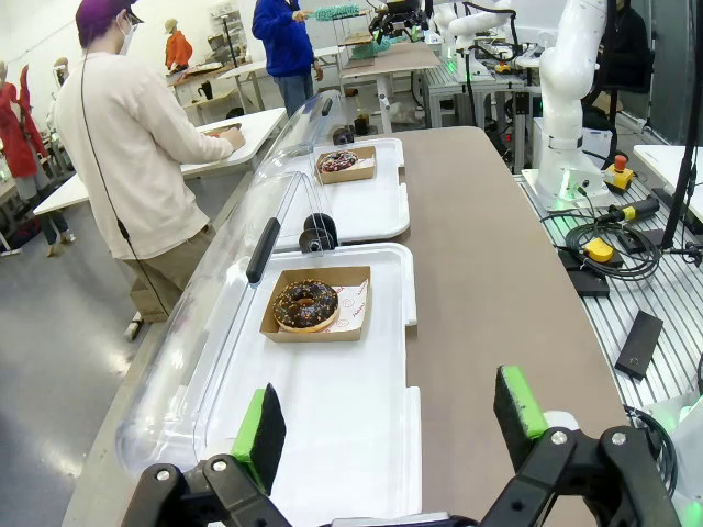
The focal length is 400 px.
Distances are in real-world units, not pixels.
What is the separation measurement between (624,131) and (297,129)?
11.993 ft

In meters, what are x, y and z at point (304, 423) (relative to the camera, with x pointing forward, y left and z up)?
(0.436, 0.053, -0.178)

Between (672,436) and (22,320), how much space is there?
3.43 m

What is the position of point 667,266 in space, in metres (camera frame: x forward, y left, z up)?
(0.696, -0.712, 0.007)

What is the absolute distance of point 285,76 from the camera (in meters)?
2.31

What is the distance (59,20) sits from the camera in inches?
124.95

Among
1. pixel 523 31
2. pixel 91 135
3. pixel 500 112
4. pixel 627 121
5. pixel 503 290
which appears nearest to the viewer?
pixel 503 290

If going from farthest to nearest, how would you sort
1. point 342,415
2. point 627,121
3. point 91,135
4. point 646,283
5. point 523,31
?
point 627,121
point 523,31
point 91,135
point 646,283
point 342,415

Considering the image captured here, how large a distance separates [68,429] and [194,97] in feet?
11.83

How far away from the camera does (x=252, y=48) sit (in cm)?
352.9

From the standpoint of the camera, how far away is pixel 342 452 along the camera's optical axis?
40.0cm

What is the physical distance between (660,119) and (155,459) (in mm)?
4116

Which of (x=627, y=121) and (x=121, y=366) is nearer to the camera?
(x=121, y=366)

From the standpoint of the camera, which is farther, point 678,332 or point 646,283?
point 646,283

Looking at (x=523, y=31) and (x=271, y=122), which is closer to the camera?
(x=271, y=122)

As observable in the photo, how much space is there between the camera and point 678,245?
730 mm

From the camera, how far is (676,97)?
233.0cm

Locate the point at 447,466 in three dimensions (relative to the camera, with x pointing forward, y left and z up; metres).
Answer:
(0.371, -0.100, -0.204)

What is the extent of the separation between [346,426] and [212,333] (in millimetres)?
201

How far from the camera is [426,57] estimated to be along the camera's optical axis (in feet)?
7.18

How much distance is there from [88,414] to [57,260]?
195.3 cm

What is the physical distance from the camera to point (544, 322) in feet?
1.61

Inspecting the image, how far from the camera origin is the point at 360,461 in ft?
1.27
